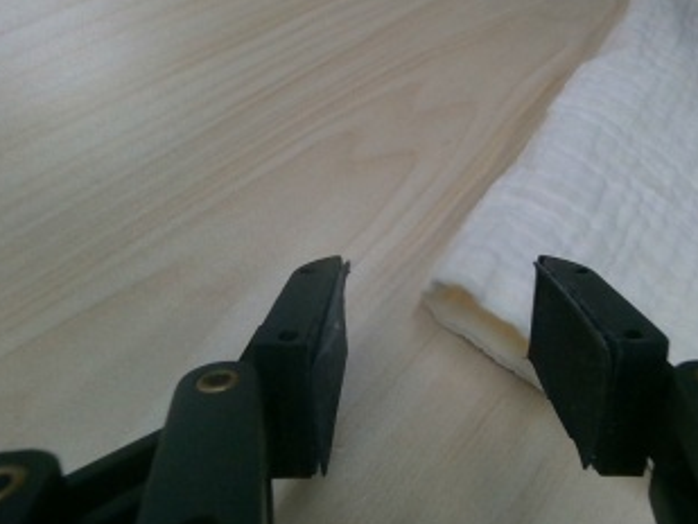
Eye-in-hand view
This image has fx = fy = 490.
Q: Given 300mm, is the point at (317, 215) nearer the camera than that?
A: yes
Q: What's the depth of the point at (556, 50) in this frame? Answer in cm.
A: Somewhere near 22.3cm.
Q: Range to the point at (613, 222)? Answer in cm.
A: That's 16.5cm.
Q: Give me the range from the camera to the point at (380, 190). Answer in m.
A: The camera is 0.168m from the point at (380, 190).
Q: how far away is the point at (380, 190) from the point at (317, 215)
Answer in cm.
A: Just about 2.4cm.
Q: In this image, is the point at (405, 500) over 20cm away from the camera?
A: no
